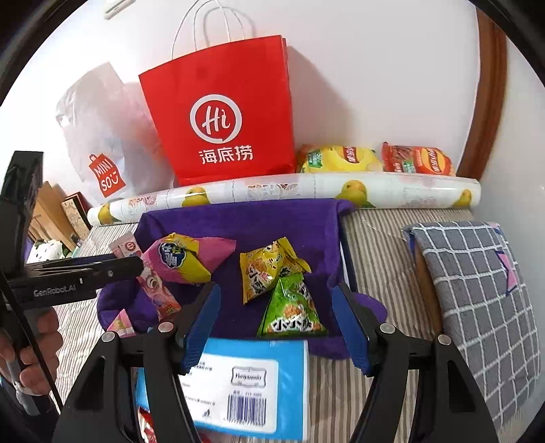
Q: How do the yellow triangular packet at <265, 269> and point <339, 138> compare, which is closer to the camera?
A: the yellow triangular packet at <265, 269>
Q: The blue-and-white pack at <238, 378> vs the green triangular packet at <289, 306>: is the first one farther from the camera?
A: no
Q: What distance separates point <257, 352> from the camera? Use mm.
A: approximately 148 millimetres
Q: Which one is farther, camera-wise: point <448, 285> or point <253, 195>?
A: point <253, 195>
Q: Depth check: which is nearer the camera, point <344, 278> or point <182, 136>?
A: point <344, 278>
Q: Give the 3D distance separating point <448, 285> and the yellow triangular packet at <265, 269>. Use mm.
A: approximately 217 millimetres
Q: Could you estimate how far point <437, 255> is from the camera? Use mm.
A: approximately 208 millimetres
Q: how far away is the green triangular packet at <289, 306> from the blue-and-white pack at <238, 378>
Use mm.
A: approximately 83 millimetres
